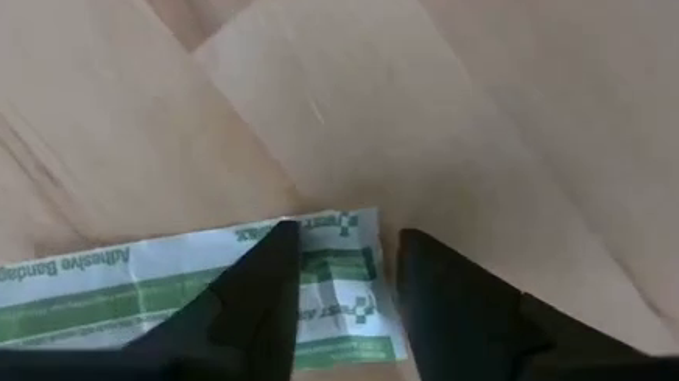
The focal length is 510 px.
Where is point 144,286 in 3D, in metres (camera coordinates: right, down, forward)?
(-0.043, 0.021, 0.109)

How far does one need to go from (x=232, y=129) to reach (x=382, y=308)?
0.051m

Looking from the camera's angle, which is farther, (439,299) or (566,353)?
(439,299)

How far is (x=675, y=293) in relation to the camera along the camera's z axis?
117mm

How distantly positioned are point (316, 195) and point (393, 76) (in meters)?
0.030

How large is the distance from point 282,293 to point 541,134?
6.5cm

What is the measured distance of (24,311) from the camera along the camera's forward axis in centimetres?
10.8

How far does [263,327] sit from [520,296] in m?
0.038

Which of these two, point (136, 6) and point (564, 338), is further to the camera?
point (136, 6)

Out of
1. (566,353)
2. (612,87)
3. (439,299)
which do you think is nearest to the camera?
(566,353)

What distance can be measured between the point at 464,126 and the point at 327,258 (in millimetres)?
41

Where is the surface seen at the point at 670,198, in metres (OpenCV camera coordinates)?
(0.072, 0.002, 0.113)

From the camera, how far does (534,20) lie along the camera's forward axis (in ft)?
0.344

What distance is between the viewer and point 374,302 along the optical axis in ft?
0.369

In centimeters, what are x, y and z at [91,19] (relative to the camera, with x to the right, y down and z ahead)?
(-5.2, -3.6, 10.1)

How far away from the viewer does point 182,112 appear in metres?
0.105

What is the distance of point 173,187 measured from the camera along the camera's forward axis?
0.354 ft

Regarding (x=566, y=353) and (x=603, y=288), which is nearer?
(x=566, y=353)

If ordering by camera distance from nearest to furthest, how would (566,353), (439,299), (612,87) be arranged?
(566,353) < (439,299) < (612,87)

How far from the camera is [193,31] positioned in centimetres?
10.2

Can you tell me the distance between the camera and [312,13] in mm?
103

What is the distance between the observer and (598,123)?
0.109 metres
